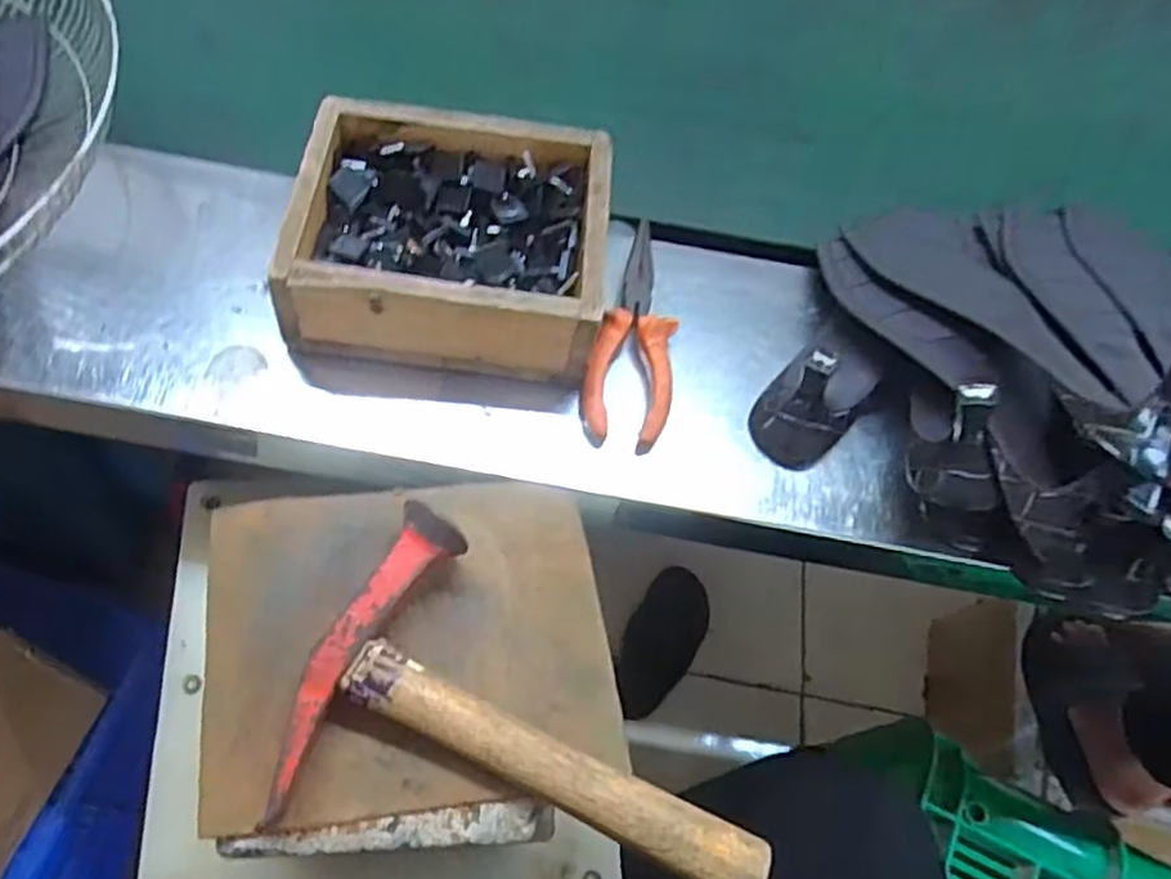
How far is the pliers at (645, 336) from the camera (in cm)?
46.7
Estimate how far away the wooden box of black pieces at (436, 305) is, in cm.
46.2
